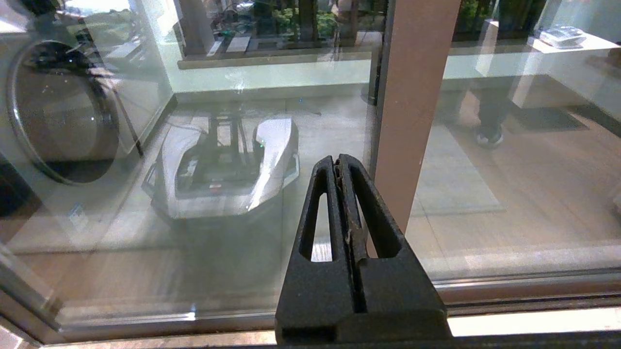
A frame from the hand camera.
Query: Compute the depth of pixel (210, 331) in camera coordinates. Use cm.
Result: 94.1
Query: Could you estimate how far pixel (254, 332) is from the camera? Use cm.
Result: 92.1
Query: From this vantage point, how far off is pixel (29, 316)? Use cm.
Result: 86.0
Query: How far does pixel (98, 325) lie from the point of view of this shot? Use cm.
Result: 94.8
Query: Say the depth of pixel (577, 308). Use cm.
Result: 96.4
Query: Using depth, how far is pixel (98, 325) from pixel (577, 308)? Use cm.
Result: 148.4
Query: Please give distance of pixel (254, 332) from pixel (29, 316). Use cm.
Result: 62.3
